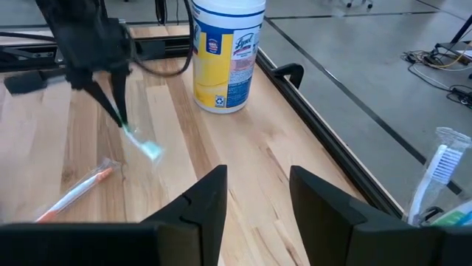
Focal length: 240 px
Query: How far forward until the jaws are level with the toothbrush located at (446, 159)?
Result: Approx. 8.0 cm
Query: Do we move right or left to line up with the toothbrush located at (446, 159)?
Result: Right
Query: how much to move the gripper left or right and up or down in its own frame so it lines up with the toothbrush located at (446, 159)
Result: 16.2 cm to the right / 3.2 cm down
